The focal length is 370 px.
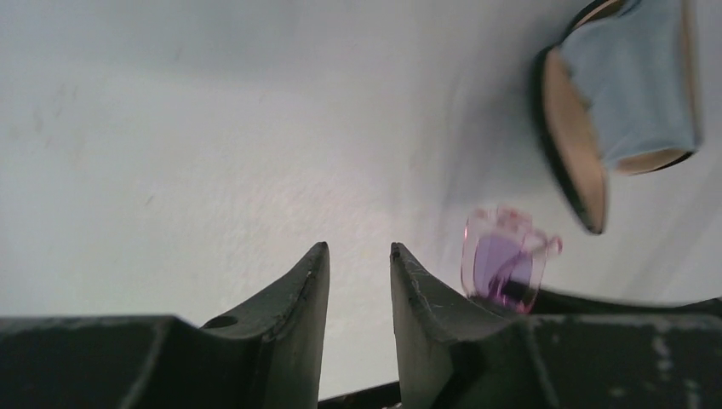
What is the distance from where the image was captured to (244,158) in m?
0.197

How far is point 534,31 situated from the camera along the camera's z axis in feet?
0.724

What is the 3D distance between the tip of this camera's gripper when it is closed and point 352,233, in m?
0.100

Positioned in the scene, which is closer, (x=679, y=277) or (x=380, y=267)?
(x=380, y=267)

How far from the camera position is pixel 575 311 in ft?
0.661

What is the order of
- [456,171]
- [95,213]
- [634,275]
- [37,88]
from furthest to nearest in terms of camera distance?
1. [634,275]
2. [456,171]
3. [95,213]
4. [37,88]

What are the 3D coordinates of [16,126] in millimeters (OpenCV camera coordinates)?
(-147, -34, 154)

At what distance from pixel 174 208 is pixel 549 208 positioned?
0.287 meters

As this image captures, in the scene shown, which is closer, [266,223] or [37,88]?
[37,88]

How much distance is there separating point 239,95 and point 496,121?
0.539ft

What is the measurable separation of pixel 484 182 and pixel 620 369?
25.2 cm

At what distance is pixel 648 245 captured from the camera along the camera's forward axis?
413 millimetres

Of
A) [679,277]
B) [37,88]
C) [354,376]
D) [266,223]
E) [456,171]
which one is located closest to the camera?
[37,88]

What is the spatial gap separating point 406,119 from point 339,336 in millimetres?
182

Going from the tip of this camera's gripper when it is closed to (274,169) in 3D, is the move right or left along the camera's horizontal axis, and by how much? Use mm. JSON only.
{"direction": "left", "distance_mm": 48}

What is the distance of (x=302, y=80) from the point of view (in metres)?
0.187

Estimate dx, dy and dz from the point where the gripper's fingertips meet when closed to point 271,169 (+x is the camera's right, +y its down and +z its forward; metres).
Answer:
(-0.050, -0.038, 0.056)

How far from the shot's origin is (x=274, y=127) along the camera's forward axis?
19.4 centimetres

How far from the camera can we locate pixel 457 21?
200 mm

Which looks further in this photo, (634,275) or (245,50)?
(634,275)

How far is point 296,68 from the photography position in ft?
0.601

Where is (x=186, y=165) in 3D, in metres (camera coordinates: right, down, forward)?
(-0.091, -0.021, 0.187)

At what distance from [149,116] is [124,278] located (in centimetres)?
9.7

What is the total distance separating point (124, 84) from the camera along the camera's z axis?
160 millimetres

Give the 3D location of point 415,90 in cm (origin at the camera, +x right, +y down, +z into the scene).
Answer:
(3.1, -6.7, 21.2)

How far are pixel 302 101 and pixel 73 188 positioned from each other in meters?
0.118

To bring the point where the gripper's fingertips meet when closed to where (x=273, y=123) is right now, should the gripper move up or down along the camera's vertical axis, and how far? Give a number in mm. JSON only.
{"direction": "up", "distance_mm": 61}
